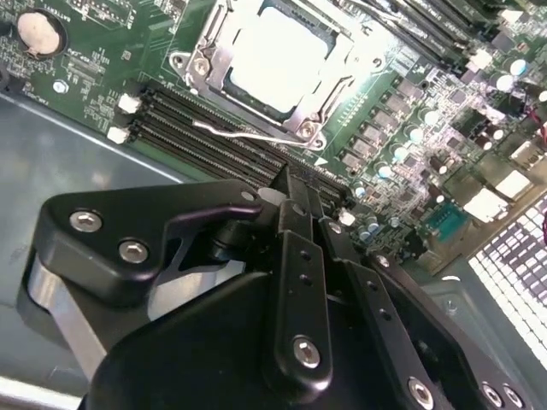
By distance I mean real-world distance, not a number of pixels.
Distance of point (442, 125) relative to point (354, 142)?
Just about 56 mm.
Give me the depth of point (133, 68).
It's roughly 188 mm from the lens.
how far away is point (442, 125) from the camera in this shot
The camera is 208 mm from point (442, 125).
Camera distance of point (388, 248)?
Point (388, 248) sits about 261 mm away.
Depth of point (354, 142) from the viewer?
Estimated at 209 mm.
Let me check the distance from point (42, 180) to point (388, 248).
I get 229 mm.
